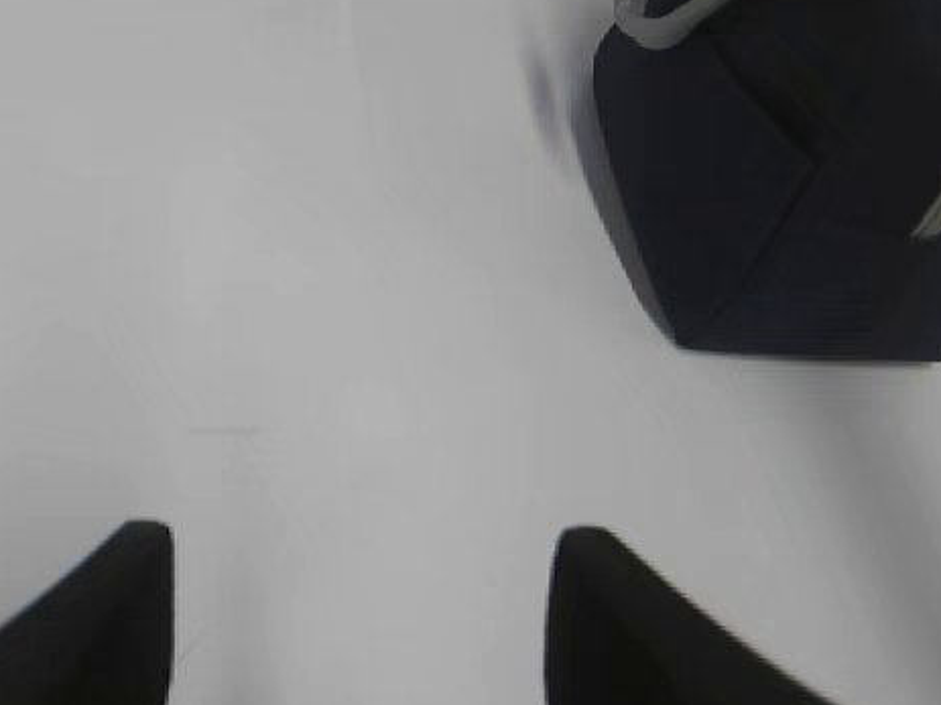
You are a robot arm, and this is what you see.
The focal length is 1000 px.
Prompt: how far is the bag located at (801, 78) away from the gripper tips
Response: It's 14.8 in.

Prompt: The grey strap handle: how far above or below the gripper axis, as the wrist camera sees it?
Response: 1.8 in up in the wrist view.

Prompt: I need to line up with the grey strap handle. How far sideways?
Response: 5.7 in right, approximately.

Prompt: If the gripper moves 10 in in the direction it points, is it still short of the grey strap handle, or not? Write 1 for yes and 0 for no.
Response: 1

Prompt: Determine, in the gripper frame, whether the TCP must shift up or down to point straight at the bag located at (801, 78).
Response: It's up in the gripper's frame.

